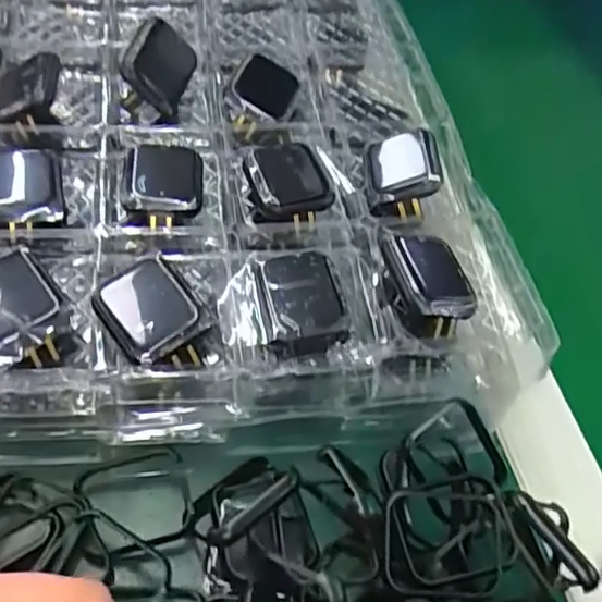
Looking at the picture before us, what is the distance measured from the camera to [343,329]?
10.89 inches

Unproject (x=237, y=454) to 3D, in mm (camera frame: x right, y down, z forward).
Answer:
(-26, 64, 285)

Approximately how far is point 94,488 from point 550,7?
0.61 m

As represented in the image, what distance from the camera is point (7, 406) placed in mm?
252

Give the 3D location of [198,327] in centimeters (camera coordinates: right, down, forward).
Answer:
(-3.9, 1.0, 26.3)

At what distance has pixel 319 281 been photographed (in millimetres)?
282

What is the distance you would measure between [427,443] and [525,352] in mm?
56

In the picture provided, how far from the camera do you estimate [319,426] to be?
0.937ft

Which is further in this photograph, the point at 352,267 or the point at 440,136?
the point at 440,136

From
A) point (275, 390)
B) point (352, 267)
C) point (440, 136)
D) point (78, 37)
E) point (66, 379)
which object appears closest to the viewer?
point (66, 379)

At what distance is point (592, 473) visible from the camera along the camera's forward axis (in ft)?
0.95

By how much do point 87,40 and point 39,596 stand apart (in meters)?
0.33

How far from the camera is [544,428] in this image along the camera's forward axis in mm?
288

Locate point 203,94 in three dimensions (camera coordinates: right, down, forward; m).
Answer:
(-0.055, -0.116, 0.387)

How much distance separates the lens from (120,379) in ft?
0.84

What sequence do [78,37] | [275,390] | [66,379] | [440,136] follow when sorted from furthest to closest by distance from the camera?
[78,37]
[440,136]
[275,390]
[66,379]

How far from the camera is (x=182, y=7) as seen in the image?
442 mm

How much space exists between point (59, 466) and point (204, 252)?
4.34 inches

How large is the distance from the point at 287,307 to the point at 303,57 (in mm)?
202

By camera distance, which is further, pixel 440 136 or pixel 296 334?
pixel 440 136

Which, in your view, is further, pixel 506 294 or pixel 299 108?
pixel 299 108

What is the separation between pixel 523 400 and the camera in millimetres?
286

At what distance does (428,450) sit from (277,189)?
0.13m
